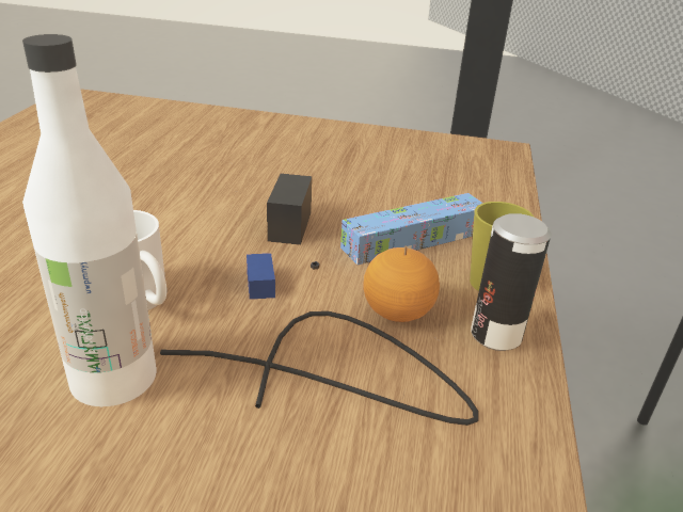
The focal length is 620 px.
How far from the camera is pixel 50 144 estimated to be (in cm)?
43.2

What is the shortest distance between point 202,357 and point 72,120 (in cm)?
26.2

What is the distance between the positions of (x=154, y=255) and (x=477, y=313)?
33.3cm

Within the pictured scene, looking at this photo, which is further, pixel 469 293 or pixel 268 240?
pixel 268 240

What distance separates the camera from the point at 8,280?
0.687 m

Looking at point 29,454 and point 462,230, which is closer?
point 29,454

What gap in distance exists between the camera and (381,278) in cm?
62.4

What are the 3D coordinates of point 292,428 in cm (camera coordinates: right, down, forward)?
(-4.1, 14.7, 53.1)

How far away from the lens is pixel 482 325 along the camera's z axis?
0.622 meters

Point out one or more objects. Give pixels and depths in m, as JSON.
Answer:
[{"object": "bottle", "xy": [84, 239], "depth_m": 0.452}, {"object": "can", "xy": [509, 281], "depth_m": 0.581}, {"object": "block", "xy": [289, 209], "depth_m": 0.755}]

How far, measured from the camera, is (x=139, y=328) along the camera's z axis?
0.524 m

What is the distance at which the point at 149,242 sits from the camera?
0.622m

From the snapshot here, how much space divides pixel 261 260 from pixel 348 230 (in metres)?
0.114

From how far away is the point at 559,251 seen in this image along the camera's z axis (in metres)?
2.362

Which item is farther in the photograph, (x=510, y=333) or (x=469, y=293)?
(x=469, y=293)

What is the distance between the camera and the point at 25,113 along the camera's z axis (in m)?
1.101

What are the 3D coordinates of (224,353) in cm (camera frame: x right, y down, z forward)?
(-11.2, 9.4, 59.8)

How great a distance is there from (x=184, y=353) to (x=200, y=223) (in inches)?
10.12
